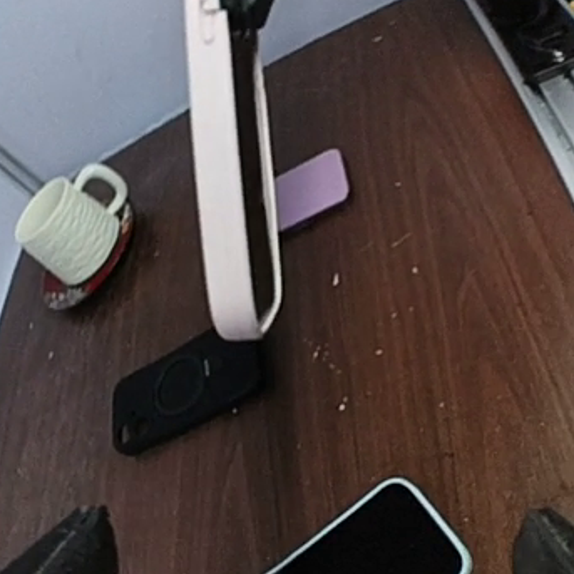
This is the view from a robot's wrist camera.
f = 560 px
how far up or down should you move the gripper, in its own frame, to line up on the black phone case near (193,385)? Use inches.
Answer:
7.2in down
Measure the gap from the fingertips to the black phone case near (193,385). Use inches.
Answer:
~13.8in
